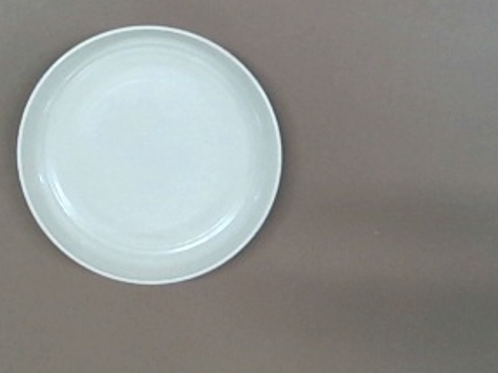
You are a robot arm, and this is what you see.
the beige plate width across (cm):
20.1
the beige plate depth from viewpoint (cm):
52.7
